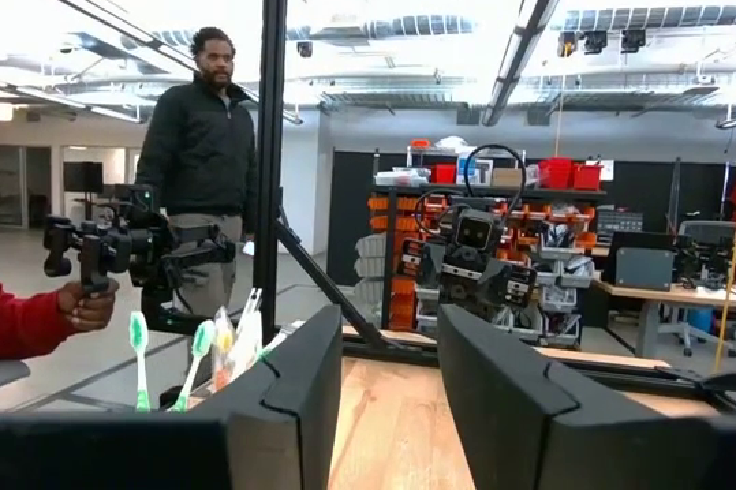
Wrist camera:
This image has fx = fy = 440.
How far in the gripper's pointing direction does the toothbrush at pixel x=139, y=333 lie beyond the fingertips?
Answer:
Approx. 22.3 cm
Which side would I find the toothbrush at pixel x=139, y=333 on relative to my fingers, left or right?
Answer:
Left
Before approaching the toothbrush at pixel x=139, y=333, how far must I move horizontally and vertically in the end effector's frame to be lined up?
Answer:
Left 18.4 cm and down 14.2 cm
